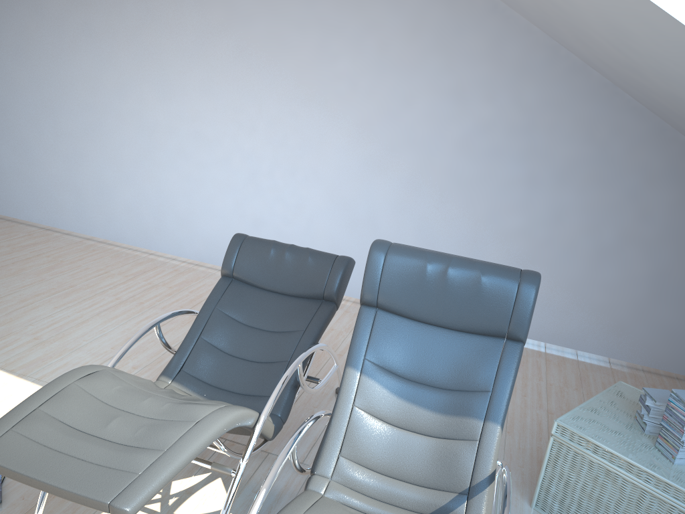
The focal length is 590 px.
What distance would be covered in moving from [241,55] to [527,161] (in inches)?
99.1

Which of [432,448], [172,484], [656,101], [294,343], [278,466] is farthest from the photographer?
[656,101]

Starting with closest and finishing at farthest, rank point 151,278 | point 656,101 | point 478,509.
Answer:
point 478,509
point 656,101
point 151,278

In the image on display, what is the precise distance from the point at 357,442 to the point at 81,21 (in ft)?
15.9

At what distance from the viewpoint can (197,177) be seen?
17.9 feet

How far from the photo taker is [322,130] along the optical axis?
16.4ft

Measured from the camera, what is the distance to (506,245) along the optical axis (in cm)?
477

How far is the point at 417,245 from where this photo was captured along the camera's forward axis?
4986 millimetres

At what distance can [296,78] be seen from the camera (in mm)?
4939

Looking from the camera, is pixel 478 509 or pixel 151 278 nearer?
pixel 478 509

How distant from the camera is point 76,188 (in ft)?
19.4

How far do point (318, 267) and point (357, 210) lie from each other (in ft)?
5.95

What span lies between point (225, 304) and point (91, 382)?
1.09 meters

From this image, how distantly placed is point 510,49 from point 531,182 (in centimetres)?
100

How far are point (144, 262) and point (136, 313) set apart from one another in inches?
46.7

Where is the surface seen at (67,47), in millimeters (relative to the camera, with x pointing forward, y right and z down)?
(5523, -2556, -1952)

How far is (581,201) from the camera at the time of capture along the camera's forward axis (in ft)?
14.8

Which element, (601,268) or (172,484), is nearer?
(172,484)

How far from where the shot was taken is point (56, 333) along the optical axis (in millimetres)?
4058

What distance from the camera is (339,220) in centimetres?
514

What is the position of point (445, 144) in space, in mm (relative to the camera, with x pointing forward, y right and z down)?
(4706, 815, -894)

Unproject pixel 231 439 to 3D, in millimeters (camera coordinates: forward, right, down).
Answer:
(3189, -595, 980)
